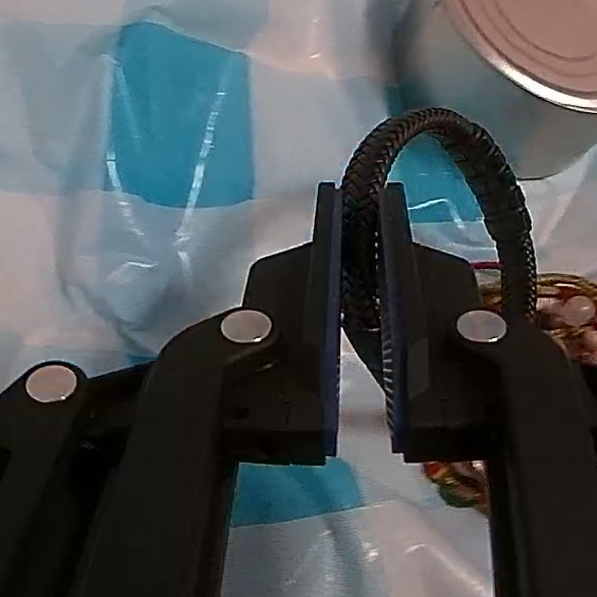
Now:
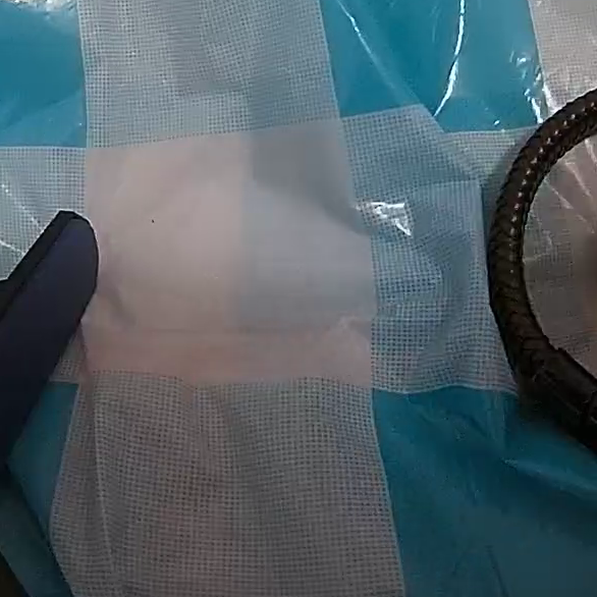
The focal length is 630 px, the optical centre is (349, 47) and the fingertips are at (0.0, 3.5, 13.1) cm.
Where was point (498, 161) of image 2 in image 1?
[217, 227]
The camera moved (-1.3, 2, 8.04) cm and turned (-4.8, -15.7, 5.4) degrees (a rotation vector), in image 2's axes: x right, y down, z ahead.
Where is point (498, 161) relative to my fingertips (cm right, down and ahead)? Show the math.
In image 1: (217, 227)
Lens distortion: too large to triangulate
Depth by eye ≈ 11.3 cm
Right of the camera = (x − centre x) × depth / focal length = (498 − 349) × 11.3 / 630 = 2.7 cm
Down from the camera = (y − centre y) × depth / focal length = (161 − 47) × 11.3 / 630 = 2.0 cm
From the fingertips = (right, down, depth) − fingertips = (2.7, 2.0, 11.3) − (0.0, 3.5, 13.1) = (2.7, -1.5, -1.8) cm
Between the fingers? maybe
